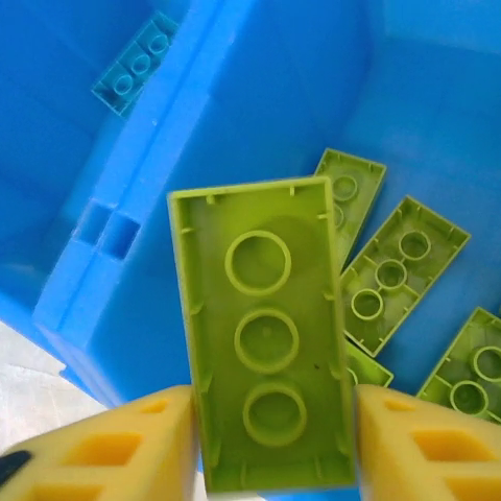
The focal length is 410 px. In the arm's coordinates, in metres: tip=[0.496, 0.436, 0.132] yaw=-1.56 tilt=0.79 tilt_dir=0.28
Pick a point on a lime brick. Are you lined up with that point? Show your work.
Lime brick: pixel (264, 334)
Spot straight below the gripper: (275, 406)
Offset right in the picture ≈ 0.001 m
Offset up in the picture ≈ 0.015 m
Picture right, in the arm's axes = (cos(yaw), sin(yaw)) = (cos(-1.56), sin(-1.56)) = (0.011, -1.000)
Picture up, in the arm's axes = (-sin(yaw), cos(yaw)) = (1.000, 0.011)
Move = offset right × picture right + offset up × picture up = 0.001 × (0.011, -1.000) + 0.015 × (1.000, 0.011) = (0.015, -0.001) m
New position = tip + move = (0.496, 0.436) + (0.015, -0.001) = (0.511, 0.435) m
Length of the move = √(0.015² + (-0.001)²) = 0.015 m
Lined up (within 0.02 m)? 0.015 < 0.02, so yes
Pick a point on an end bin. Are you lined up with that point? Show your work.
End bin: pixel (461, 53)
Spot straight below the gripper: (275, 406)
Offset right in the picture ≈ 0.076 m
Offset up in the picture ≈ 0.160 m
Picture right, in the arm's axes = (cos(yaw), sin(yaw)) = (cos(-1.56), sin(-1.56)) = (0.011, -1.000)
Picture up, in the arm's axes = (-sin(yaw), cos(yaw)) = (1.000, 0.011)
Move = offset right × picture right + offset up × picture up = 0.076 × (0.011, -1.000) + 0.160 × (1.000, 0.011) = (0.161, -0.074) m
New position = tip + move = (0.496, 0.436) + (0.161, -0.074) = (0.657, 0.362) m
Length of the move = √(0.161² + (-0.074)²) = 0.177 m
Lined up (within 0.02 m)? 0.177 ≥ 0.02, so no
